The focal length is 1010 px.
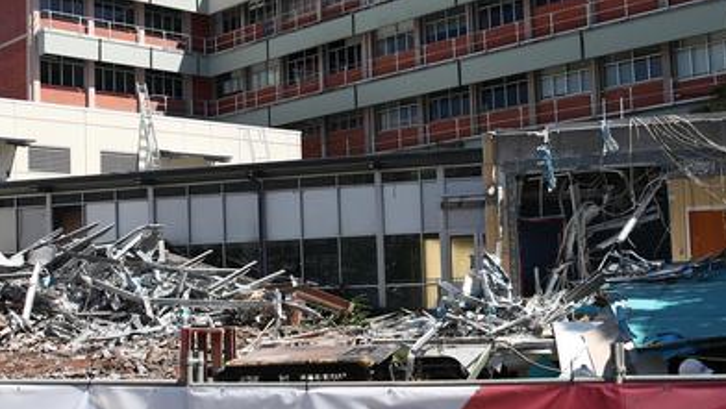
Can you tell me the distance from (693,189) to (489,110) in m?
26.7

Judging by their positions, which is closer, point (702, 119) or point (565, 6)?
point (702, 119)

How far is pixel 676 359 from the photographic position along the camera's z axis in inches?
430

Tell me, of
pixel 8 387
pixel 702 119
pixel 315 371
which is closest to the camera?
pixel 8 387

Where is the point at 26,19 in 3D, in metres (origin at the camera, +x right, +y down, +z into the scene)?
(-17.72, -9.77, 53.83)

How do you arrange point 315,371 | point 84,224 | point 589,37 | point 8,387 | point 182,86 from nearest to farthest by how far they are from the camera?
point 8,387, point 315,371, point 84,224, point 589,37, point 182,86

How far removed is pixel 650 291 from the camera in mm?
13053

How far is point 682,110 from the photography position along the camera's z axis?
132ft

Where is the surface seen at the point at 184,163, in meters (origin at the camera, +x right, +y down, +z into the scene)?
(-7.79, -1.78, 44.35)

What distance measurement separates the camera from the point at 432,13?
164 ft

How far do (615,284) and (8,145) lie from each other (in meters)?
28.9

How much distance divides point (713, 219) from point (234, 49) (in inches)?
1646

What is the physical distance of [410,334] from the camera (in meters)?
15.7

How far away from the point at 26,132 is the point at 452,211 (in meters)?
18.3

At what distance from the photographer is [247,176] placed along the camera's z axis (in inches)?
1214

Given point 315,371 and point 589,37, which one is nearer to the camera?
point 315,371

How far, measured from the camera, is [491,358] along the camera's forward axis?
12458 mm

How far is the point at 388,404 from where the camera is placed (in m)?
5.39

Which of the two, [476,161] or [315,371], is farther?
[476,161]

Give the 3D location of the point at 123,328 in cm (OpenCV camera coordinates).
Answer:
(-541, 280, 2301)

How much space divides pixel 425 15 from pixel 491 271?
31685 millimetres

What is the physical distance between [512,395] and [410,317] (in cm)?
1568

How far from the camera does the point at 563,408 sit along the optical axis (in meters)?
5.12
